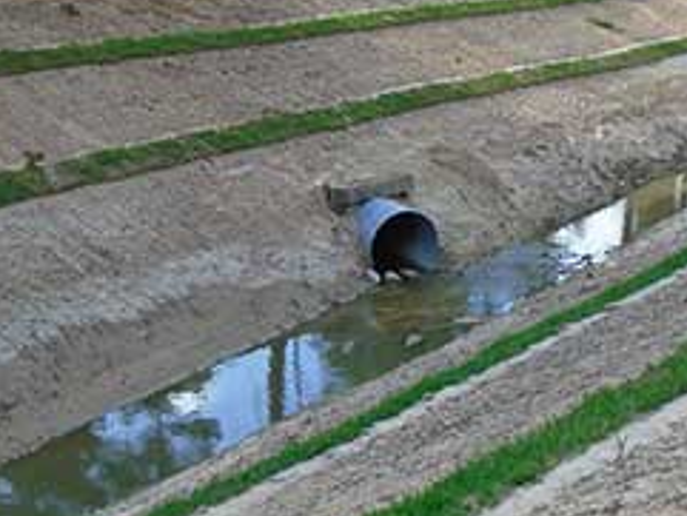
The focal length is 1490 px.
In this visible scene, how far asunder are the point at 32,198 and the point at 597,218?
9996 mm

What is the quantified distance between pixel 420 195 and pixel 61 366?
8.68 meters

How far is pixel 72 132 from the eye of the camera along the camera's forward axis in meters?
22.7

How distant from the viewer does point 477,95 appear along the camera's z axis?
29418mm

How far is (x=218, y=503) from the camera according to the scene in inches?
435

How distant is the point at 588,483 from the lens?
865cm

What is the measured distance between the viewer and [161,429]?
15376mm

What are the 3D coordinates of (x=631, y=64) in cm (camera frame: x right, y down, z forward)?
(673, -454, 3504)

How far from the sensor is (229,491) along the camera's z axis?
11297 mm

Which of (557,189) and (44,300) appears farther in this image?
(557,189)

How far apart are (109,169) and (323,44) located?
32.6 feet

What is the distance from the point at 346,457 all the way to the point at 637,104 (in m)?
21.7

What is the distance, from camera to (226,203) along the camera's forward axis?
853 inches

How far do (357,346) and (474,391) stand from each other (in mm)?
5329

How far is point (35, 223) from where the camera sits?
63.4ft

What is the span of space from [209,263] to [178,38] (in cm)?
902

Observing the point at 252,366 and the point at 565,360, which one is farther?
the point at 252,366

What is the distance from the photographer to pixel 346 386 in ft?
54.2

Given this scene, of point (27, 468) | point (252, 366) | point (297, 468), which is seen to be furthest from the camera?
point (252, 366)

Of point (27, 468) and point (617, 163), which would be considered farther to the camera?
point (617, 163)

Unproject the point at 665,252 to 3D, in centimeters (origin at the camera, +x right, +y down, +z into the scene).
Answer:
(411, -9, 1936)

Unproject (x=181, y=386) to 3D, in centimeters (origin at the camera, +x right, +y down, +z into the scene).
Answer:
(-181, 142, 1673)

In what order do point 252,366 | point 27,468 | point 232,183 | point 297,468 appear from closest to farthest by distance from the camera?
point 297,468 → point 27,468 → point 252,366 → point 232,183
